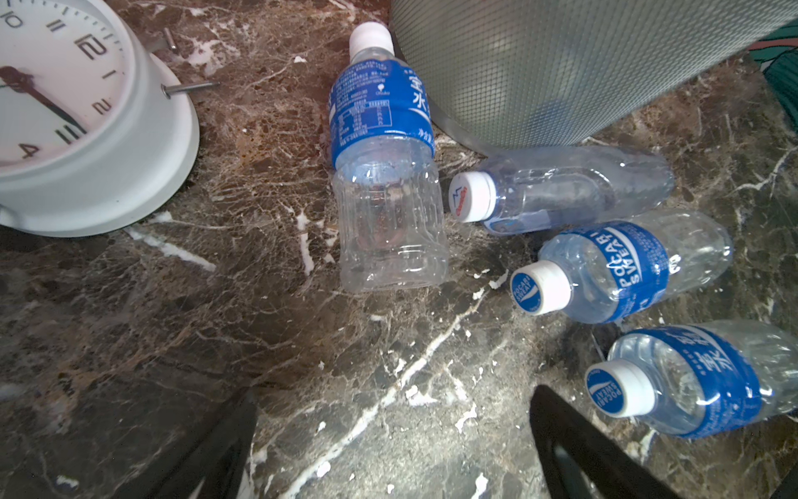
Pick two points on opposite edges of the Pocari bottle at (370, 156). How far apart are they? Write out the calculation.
Physical size ≈ 5.8 cm
Edges: (332, 160), (433, 150)
Size in the image = √((433 − 332)² + (160 − 150)²) = 101 px
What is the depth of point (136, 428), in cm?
14.3
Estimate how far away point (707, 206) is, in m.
0.305
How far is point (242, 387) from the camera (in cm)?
15.9
